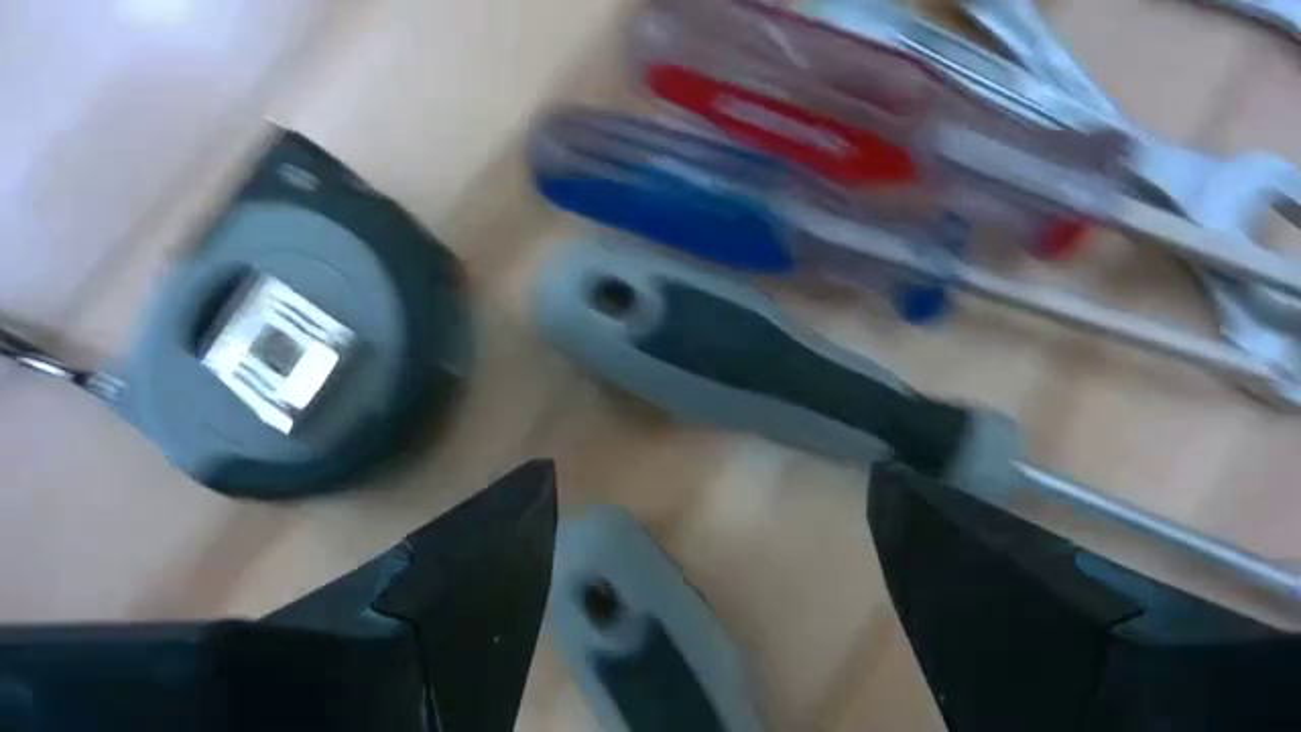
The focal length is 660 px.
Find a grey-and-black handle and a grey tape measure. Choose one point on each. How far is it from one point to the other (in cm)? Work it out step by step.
Grey-and-black handle: pixel (679, 334), depth ≈ 12.0 cm
Grey tape measure: pixel (295, 362), depth ≈ 11.7 cm
Difference in the image plane ≈ 6.9 cm
Depth difference = 12.0 - 11.7 = 0.3 cm
Total distance = sqrt(difference in the image plane^2 + depth difference^2) = sqrt(6.9^2 + 0.3^2) = 6.9 cm
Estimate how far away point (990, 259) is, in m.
0.135
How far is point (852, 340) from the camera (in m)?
0.148
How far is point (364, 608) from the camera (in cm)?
6.0
